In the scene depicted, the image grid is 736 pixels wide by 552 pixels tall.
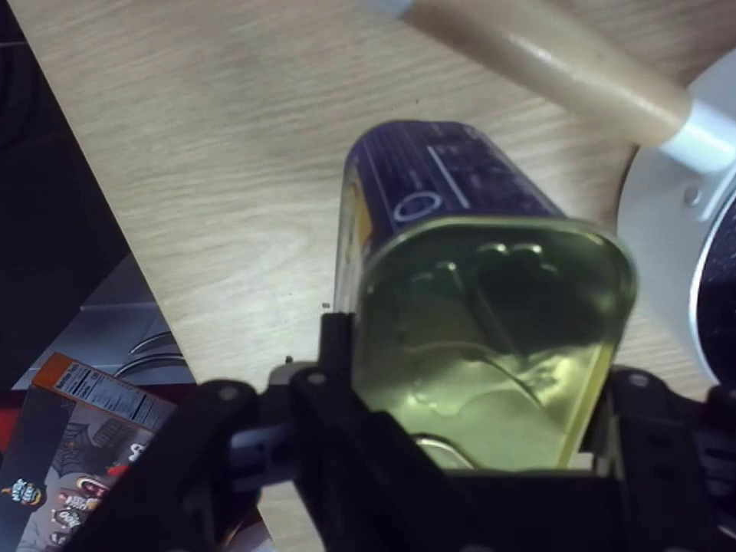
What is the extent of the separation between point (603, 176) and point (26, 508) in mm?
620

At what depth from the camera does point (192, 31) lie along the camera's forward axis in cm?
24.5

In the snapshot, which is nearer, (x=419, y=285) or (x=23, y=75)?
(x=419, y=285)

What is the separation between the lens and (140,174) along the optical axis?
274 millimetres

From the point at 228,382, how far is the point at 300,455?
0.070 feet

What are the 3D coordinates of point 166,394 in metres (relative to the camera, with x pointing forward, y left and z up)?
(0.587, 0.214, -0.126)

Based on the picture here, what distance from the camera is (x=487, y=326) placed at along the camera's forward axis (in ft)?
0.39

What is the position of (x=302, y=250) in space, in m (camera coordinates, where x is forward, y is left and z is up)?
(0.292, 0.034, 0.013)

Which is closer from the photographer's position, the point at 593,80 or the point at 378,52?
the point at 593,80

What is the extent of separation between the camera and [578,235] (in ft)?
0.36

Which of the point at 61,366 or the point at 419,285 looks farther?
the point at 61,366

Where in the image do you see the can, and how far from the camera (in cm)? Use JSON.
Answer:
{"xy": [484, 322], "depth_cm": 11.9}

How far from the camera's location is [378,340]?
4.79 inches

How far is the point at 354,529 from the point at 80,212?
113.4cm

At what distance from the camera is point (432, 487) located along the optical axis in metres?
0.08

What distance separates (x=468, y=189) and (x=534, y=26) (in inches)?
2.75

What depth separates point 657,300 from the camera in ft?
0.81

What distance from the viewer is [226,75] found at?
0.25 m
